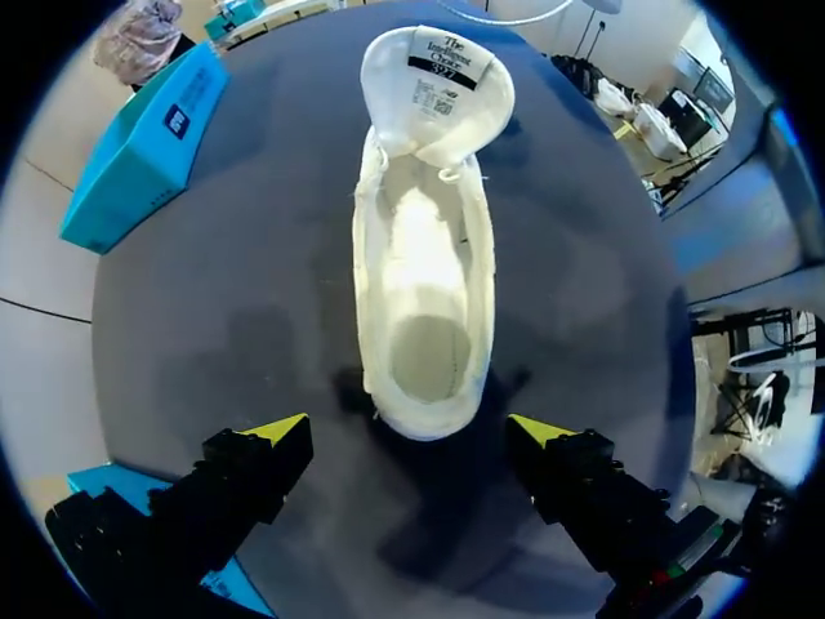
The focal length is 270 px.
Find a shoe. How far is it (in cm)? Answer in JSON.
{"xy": [426, 258], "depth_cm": 21.4}
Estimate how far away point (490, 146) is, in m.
0.251
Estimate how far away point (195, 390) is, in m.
0.222
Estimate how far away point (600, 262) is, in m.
0.228
